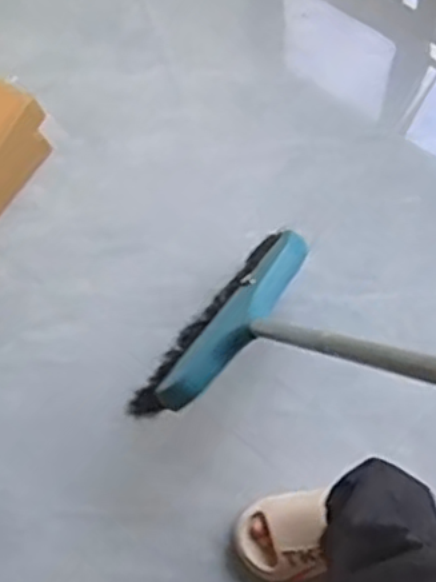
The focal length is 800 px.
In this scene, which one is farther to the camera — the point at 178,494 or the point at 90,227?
the point at 90,227

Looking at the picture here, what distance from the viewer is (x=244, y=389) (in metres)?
1.32

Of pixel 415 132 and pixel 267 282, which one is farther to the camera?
pixel 415 132

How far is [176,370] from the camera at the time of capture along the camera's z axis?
112.8cm

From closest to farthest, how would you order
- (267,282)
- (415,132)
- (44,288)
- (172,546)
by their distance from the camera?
(267,282) < (172,546) < (44,288) < (415,132)

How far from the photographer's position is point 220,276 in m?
1.36

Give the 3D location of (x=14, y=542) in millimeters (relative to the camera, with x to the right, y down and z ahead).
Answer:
(-310, 378, 1312)

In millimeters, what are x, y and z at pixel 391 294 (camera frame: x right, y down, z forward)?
(288, 4, 1318)

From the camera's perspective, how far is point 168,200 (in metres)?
1.45

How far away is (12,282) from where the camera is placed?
140.9 centimetres

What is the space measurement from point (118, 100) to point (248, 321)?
0.63 m

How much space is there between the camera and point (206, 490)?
1.29 m

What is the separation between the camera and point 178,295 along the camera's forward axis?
4.546ft

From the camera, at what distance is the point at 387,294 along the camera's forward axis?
4.330ft

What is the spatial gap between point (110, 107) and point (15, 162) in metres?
0.21

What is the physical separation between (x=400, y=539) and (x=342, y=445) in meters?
0.35

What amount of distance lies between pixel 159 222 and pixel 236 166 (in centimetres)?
17.3

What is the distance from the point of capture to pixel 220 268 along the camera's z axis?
4.506 ft

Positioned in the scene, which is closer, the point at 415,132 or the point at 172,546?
the point at 172,546

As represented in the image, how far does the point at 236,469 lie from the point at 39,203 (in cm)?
57.1

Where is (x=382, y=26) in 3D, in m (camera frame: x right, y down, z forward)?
(0.453, -0.731, 2.107)

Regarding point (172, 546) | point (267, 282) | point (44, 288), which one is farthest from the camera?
point (44, 288)

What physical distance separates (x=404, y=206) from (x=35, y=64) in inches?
28.93
